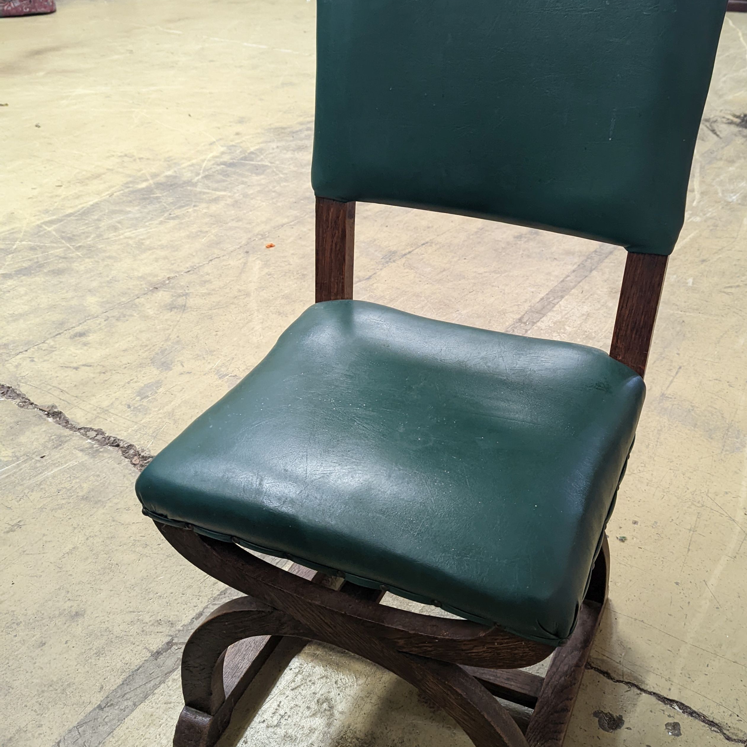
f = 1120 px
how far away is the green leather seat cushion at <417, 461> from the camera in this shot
~1.05 m.

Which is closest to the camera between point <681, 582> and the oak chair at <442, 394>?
The oak chair at <442, 394>.

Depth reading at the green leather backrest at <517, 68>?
~1.20 m.

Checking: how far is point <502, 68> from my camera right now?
~1.20 m.

